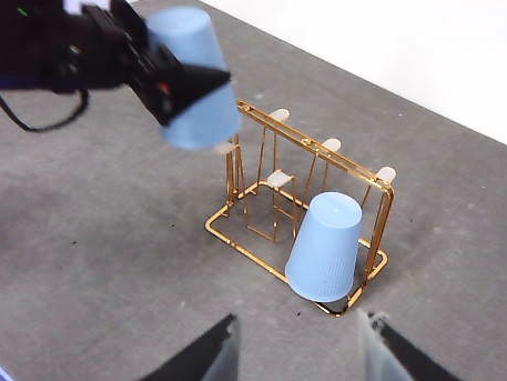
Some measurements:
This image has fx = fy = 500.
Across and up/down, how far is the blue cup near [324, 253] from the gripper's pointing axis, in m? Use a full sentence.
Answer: The in-plane displacement from the gripper axis to the blue cup near [324, 253] amounts to 0.017 m to the right and 0.141 m down.
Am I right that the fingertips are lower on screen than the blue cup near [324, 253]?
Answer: Yes.
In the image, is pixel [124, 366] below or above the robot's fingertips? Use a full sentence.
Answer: In the image, pixel [124, 366] is below the robot's fingertips.
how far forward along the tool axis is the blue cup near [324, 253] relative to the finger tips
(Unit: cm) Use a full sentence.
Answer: For the fingertips to be even with the blue cup near [324, 253], the arm must advance 36.2 cm.
